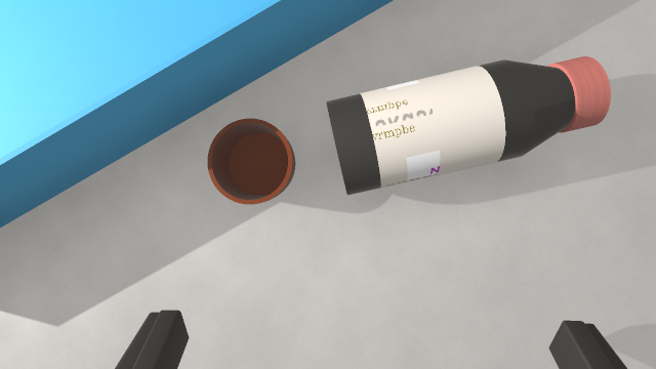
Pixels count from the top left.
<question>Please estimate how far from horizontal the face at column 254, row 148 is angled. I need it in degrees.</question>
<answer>Roughly 0°.</answer>
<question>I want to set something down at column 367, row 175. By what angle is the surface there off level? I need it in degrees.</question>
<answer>Roughly 45°.</answer>
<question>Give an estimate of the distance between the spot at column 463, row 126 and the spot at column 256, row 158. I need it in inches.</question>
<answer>Roughly 4 in.</answer>
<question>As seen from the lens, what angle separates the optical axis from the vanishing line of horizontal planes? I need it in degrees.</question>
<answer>Roughly 87°.</answer>
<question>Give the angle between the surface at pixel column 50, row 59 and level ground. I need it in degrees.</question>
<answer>Roughly 0°.</answer>
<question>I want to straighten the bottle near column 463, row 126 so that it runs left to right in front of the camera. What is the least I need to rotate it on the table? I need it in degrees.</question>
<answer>Roughly 13°.</answer>
